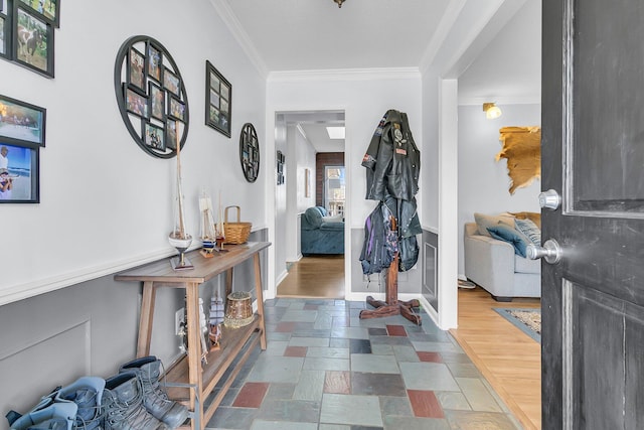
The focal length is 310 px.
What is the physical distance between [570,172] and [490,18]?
1.36m

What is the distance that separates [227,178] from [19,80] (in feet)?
4.91

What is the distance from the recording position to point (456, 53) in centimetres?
220

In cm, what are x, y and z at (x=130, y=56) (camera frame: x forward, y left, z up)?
(127, 78, 64)

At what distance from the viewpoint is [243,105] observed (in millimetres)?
2709

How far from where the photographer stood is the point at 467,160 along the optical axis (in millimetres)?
4043

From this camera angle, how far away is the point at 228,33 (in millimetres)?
2379

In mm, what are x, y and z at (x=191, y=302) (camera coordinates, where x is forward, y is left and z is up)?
(1247, 517, -347)

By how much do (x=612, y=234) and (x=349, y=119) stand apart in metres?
2.90

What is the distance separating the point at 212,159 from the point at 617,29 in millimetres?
1957

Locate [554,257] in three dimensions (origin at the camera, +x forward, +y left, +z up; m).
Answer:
(0.81, -0.60, -0.11)

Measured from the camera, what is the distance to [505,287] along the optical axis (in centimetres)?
320

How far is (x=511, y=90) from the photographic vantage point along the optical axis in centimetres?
363

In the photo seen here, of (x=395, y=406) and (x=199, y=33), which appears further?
(x=199, y=33)

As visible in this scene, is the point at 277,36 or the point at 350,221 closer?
the point at 277,36

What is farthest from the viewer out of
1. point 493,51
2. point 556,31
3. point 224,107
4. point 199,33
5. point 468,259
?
point 468,259

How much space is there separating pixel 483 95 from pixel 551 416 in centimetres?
383

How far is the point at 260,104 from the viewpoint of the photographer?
3.21 m

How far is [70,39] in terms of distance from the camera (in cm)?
101

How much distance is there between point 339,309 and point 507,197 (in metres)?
2.69

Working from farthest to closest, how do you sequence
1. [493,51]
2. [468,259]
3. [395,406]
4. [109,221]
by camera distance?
1. [468,259]
2. [493,51]
3. [395,406]
4. [109,221]

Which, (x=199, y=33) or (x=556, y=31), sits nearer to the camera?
(x=556, y=31)

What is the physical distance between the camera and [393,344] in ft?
7.48
